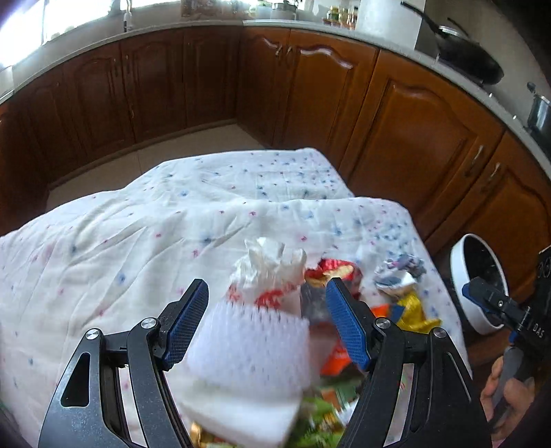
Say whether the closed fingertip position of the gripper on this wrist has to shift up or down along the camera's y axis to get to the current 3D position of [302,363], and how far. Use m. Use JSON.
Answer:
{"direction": "down", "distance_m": 0.061}

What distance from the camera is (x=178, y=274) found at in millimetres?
206

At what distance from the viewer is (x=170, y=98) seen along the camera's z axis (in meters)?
1.002

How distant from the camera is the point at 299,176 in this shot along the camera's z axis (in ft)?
1.387

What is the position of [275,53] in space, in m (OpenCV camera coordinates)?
(0.050, -0.839, 0.781)

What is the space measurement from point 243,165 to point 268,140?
2.731 ft

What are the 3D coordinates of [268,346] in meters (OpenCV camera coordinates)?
(0.002, 0.078, 0.122)

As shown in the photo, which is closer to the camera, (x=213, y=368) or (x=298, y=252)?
(x=213, y=368)

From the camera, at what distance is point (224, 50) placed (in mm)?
929

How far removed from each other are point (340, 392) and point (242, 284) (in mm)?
123

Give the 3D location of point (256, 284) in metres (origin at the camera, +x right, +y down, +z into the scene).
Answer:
(-0.006, 0.043, 0.153)

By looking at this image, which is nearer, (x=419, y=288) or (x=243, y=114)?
(x=419, y=288)

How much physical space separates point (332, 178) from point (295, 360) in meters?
0.386

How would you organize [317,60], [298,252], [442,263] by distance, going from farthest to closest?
[317,60], [442,263], [298,252]

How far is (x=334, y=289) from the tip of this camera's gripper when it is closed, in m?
0.046

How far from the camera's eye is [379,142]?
0.611m

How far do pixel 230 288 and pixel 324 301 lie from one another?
0.075 metres

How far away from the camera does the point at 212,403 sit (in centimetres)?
13.1

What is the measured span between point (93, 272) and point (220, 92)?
1339 mm

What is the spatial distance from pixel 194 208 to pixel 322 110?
2.426 ft

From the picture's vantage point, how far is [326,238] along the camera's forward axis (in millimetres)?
255

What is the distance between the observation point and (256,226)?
0.254 m

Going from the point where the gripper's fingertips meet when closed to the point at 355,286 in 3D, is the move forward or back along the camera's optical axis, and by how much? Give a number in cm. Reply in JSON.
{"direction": "forward", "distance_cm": 4.6}

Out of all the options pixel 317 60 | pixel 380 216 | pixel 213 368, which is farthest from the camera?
pixel 317 60

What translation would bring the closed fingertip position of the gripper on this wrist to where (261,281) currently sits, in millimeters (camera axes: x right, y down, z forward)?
(-3, 6, 23)

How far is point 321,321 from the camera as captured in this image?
0.513ft

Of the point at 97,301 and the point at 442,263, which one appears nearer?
the point at 97,301
